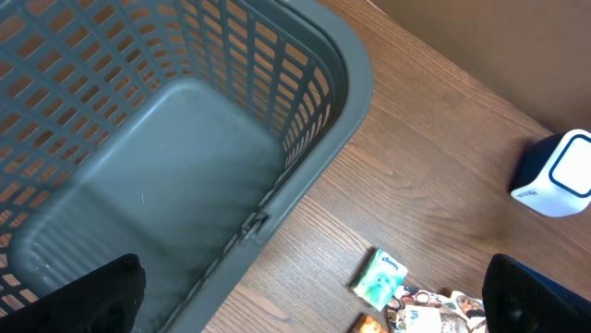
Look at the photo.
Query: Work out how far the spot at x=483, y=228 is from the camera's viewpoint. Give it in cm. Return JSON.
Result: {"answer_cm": 50.6}
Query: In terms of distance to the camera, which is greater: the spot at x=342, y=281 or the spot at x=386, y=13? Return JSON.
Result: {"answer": "spot at x=386, y=13"}
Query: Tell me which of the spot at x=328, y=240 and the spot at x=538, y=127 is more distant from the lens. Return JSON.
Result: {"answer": "spot at x=538, y=127"}
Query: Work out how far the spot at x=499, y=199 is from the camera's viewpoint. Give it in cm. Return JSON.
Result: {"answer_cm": 52.2}
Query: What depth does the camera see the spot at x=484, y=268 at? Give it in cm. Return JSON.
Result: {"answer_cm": 49.0}
